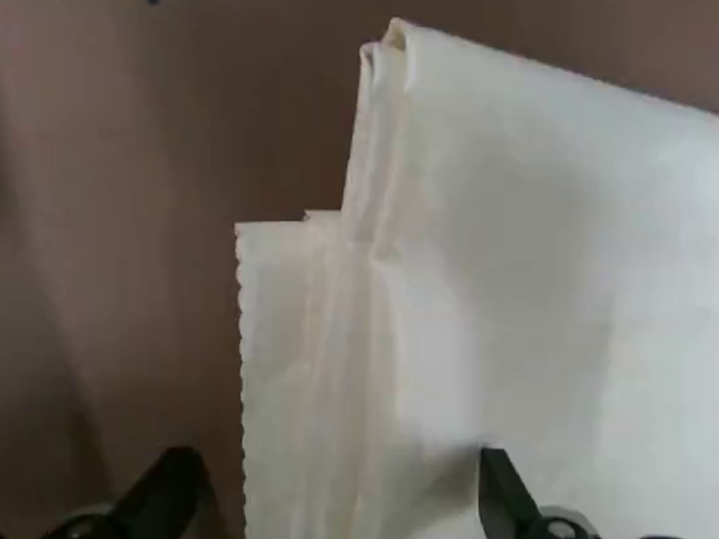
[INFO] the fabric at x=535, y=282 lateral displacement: Right by 61mm.
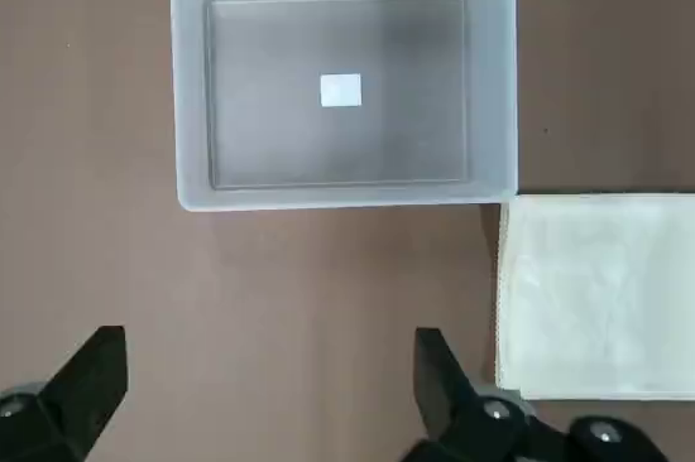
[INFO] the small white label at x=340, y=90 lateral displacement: Right by 48mm.
